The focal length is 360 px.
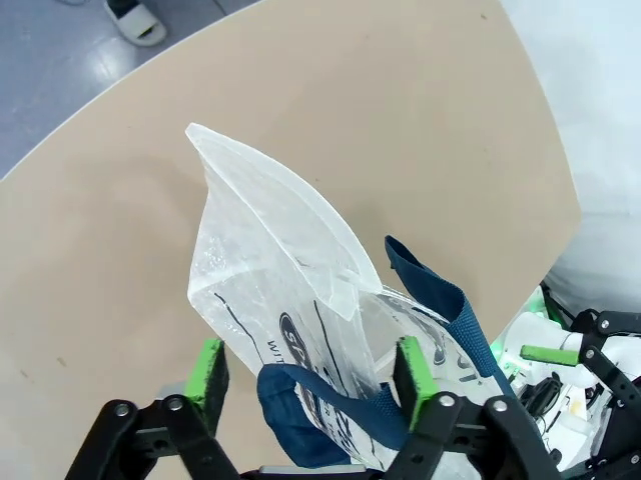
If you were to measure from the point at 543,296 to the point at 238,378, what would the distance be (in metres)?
0.75

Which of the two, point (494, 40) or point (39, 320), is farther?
point (494, 40)

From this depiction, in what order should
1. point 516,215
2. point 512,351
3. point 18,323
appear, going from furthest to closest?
point 512,351, point 516,215, point 18,323

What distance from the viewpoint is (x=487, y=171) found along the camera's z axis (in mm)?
485

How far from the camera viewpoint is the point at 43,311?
0.30 m

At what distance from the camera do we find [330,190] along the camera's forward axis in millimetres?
400

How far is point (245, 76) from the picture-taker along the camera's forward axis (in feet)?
1.15

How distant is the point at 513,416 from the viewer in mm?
90

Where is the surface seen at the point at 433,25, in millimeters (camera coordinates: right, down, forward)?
(155, -302, 420)

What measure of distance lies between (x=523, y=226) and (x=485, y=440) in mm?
528

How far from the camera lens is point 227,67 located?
34.1 cm

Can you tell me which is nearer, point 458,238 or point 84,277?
point 84,277

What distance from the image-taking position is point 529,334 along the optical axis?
2.319 feet

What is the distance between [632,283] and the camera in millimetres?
1150

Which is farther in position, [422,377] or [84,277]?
[84,277]

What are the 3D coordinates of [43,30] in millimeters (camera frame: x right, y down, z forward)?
(-1052, -818, 906)

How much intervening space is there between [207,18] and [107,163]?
116.8cm

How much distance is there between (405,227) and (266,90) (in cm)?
23.1

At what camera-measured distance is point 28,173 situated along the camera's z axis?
0.28m

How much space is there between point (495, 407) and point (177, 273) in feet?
1.07

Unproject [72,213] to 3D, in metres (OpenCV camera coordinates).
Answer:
(-0.247, -0.032, 0.304)

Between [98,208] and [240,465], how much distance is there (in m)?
0.36

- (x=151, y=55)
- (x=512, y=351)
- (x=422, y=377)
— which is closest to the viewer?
(x=422, y=377)
